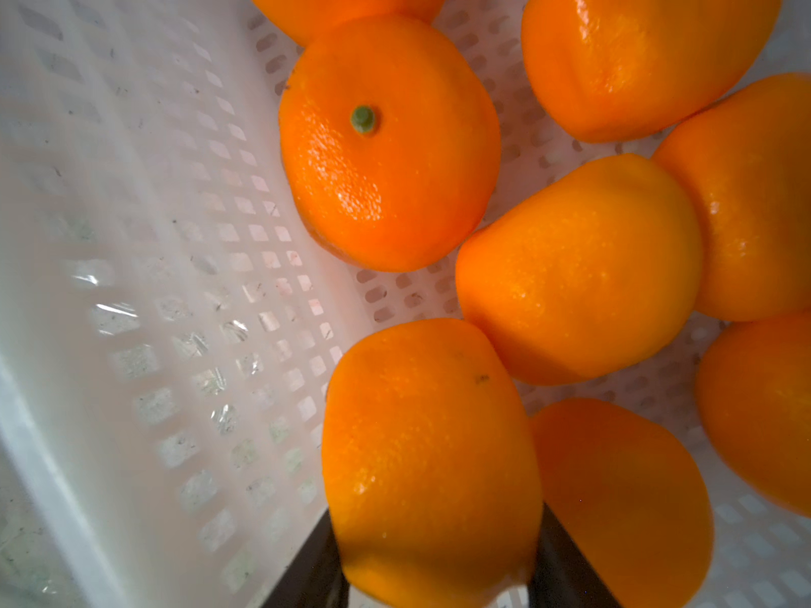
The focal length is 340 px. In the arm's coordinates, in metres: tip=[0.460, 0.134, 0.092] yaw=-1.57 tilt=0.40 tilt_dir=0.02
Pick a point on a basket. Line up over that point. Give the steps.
Basket: pixel (147, 305)
Going straight down, the gripper lands at: (429, 507)
Error right in the picture ≈ -0.065 m
Error up in the picture ≈ 0.053 m
Picture right, in the arm's axes = (cos(yaw), sin(yaw)) = (cos(-1.57), sin(-1.57)) = (0.001, -1.000)
Picture up, in the arm's axes = (-sin(yaw), cos(yaw)) = (1.000, 0.001)
Move = error right × picture right + error up × picture up = -0.065 × (0.001, -1.000) + 0.053 × (1.000, 0.001) = (0.053, 0.065) m
Target = tip + move = (0.460, 0.134) + (0.053, 0.065) = (0.513, 0.199) m
Distance to move = √(0.053² + 0.065²) = 0.084 m
Lined up already (within 0.02 m)? 0.084 ≥ 0.02, so no
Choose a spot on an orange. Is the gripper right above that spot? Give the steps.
Orange: pixel (391, 131)
Going straight down, the gripper lands at: (429, 507)
Error right in the picture ≈ -0.012 m
Error up in the picture ≈ 0.097 m
Picture right, in the arm's axes = (cos(yaw), sin(yaw)) = (cos(-1.57), sin(-1.57)) = (0.001, -1.000)
Picture up, in the arm's axes = (-sin(yaw), cos(yaw)) = (1.000, 0.001)
Move = error right × picture right + error up × picture up = -0.012 × (0.001, -1.000) + 0.097 × (1.000, 0.001) = (0.097, 0.012) m
Target = tip + move = (0.460, 0.134) + (0.097, 0.012) = (0.557, 0.146) m
Distance to move = √(0.097² + 0.012²) = 0.098 m
Lined up (within 0.02 m)? 0.098 ≥ 0.02, so no
